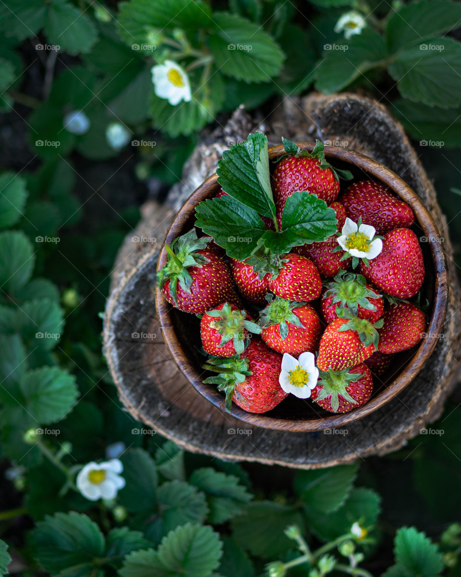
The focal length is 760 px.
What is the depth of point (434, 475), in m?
0.592
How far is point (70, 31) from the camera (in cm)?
55.0
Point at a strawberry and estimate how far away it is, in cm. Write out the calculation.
Location: (305, 175)
Opposite edges: (274, 186), (346, 171)
Size in the image = √((346 - 274)² + (186 - 171)²) = 74 px
Real size ≈ 3.9 cm
Distance = focal length · real size / size in the image = 760 · 3.9 / 74 = 40.1 cm
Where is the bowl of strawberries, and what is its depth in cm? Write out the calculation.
Location: (301, 284)
Opposite edges: (285, 430), (317, 141)
Size in the image = √((317 - 285)² + (430 - 141)²) = 291 px
Real size ≈ 15.1 cm
Distance = focal length · real size / size in the image = 760 · 15.1 / 291 = 39.4 cm
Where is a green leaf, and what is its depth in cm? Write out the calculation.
Location: (244, 49)
Opposite edges: (212, 19), (275, 74)
Size in the image = √((275 - 212)² + (74 - 19)²) = 84 px
Real size ≈ 5.7 cm
Distance = focal length · real size / size in the image = 760 · 5.7 / 84 = 51.6 cm
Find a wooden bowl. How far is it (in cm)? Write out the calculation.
Location: (291, 405)
Opposite edges: (185, 373), (439, 246)
Size in the image = √((439 - 185)² + (373 - 246)²) = 284 px
Real size ≈ 15.0 cm
Distance = focal length · real size / size in the image = 760 · 15.0 / 284 = 40.1 cm
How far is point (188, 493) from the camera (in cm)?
49.8
